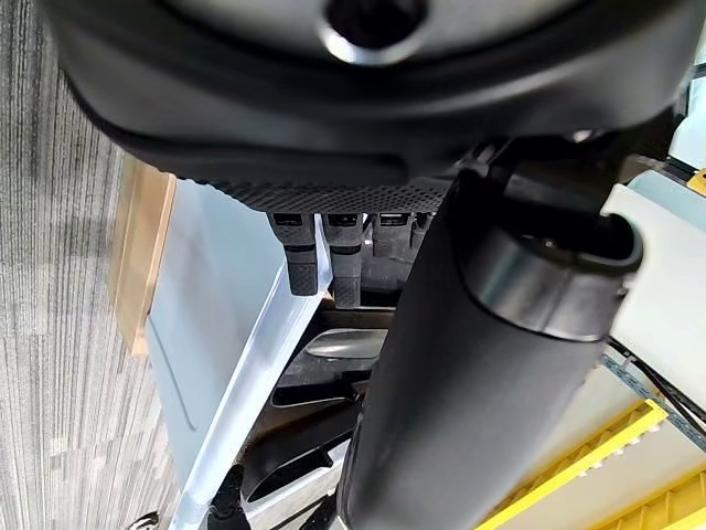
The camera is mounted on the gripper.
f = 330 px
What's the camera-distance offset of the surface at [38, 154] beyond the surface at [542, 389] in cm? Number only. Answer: 38.2
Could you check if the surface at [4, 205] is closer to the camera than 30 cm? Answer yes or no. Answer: No
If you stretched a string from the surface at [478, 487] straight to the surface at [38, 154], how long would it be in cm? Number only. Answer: 63.2
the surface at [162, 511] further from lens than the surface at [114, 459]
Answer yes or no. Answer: Yes
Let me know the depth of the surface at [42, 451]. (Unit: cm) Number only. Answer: 78.2
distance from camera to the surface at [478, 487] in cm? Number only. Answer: 7.1
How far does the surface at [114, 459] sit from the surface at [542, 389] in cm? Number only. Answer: 127.4
